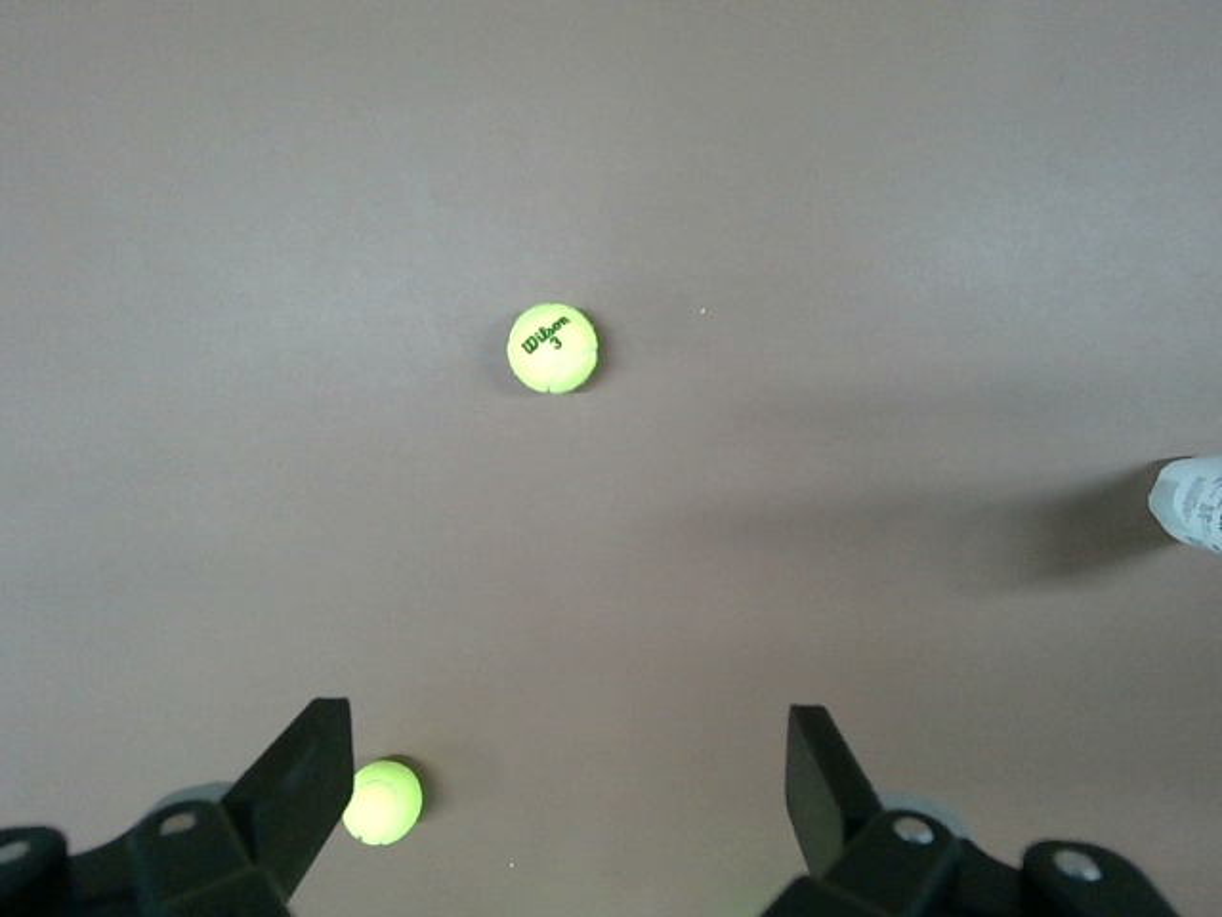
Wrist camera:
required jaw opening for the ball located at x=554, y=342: 6.6 centimeters
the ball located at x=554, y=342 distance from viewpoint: 54.9 centimeters
